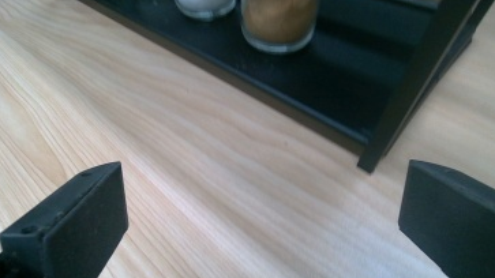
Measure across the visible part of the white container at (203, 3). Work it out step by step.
Real size ≈ 5.2 cm
Edges: (177, 4), (235, 4)
Apparent size = 235 - 177 = 58 px
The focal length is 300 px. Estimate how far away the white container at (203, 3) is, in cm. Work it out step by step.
Distance from the camera = focal length · real size / apparent size = 300 · 5.2 / 58 = 26.9 cm
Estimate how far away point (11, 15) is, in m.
0.33
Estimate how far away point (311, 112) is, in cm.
19.4
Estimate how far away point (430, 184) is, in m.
0.08
